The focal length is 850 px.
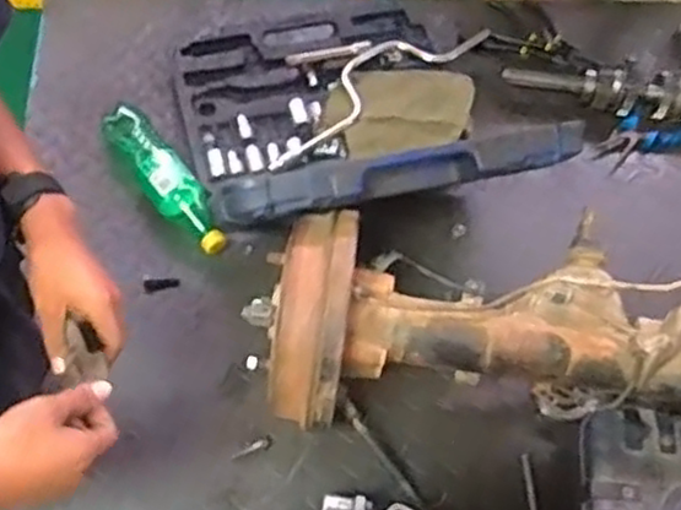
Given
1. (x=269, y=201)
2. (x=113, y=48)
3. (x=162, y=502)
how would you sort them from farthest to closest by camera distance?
(x=113, y=48), (x=162, y=502), (x=269, y=201)

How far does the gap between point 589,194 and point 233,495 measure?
63.6cm

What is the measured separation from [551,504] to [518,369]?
0.202m

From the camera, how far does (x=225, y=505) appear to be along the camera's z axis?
36.00 inches

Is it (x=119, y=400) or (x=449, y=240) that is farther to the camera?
(x=449, y=240)

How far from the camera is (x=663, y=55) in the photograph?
54.64 inches

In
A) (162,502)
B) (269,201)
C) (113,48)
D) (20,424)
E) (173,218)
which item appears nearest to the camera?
(20,424)

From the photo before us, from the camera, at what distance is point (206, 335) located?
1016 millimetres

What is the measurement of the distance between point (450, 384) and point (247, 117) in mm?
444

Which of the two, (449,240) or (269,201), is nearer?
(269,201)

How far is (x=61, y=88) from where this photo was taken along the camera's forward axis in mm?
1180

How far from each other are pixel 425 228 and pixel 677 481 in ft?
1.422

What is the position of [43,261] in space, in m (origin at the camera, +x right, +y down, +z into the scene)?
(-0.265, 0.006, 0.740)

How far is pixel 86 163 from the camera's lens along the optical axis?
1.133 metres

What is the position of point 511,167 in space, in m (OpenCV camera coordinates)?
(0.173, -0.089, 0.873)

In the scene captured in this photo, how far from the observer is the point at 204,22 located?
4.156 feet

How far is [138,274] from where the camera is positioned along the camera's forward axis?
3.444ft

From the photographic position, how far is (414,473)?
3.154 ft

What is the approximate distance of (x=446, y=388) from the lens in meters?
1.039

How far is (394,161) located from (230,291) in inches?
12.59

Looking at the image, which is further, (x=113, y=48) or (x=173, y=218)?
(x=113, y=48)

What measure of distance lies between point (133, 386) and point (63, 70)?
1.600ft

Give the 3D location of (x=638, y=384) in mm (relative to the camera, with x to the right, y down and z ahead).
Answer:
(306, 134, 885)
